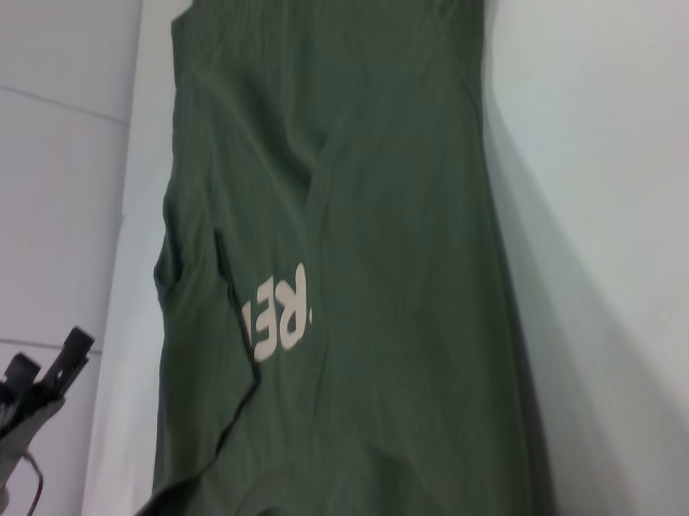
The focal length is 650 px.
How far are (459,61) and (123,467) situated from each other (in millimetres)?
601

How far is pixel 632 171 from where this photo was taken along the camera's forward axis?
0.219 metres

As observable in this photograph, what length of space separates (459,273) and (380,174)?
0.283 feet

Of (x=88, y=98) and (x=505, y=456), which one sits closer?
(x=505, y=456)

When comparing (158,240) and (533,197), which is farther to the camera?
(158,240)

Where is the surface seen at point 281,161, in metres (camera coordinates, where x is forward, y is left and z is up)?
(0.444, 0.047, 0.068)

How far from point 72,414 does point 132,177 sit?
0.351 m

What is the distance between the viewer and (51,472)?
2.862 ft

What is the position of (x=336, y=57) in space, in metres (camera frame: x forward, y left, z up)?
(0.422, 0.009, 0.131)

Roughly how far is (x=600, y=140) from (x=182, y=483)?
40.3 cm

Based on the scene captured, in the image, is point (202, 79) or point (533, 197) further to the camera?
point (202, 79)

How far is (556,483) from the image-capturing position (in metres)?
0.221

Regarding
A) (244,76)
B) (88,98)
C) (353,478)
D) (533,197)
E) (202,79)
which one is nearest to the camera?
(533,197)

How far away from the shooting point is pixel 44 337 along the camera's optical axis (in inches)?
36.46

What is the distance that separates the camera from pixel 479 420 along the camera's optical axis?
23.7 centimetres

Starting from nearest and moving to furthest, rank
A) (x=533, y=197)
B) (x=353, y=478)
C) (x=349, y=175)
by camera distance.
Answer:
1. (x=533, y=197)
2. (x=353, y=478)
3. (x=349, y=175)

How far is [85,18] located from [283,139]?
87.3cm

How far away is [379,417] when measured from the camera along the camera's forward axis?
0.289 metres

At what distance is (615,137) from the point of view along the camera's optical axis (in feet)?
0.747

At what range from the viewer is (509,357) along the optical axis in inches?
9.47

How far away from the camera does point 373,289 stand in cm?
30.6

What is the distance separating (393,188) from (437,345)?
9.4cm

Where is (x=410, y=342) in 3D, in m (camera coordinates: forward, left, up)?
(0.275, -0.025, -0.034)
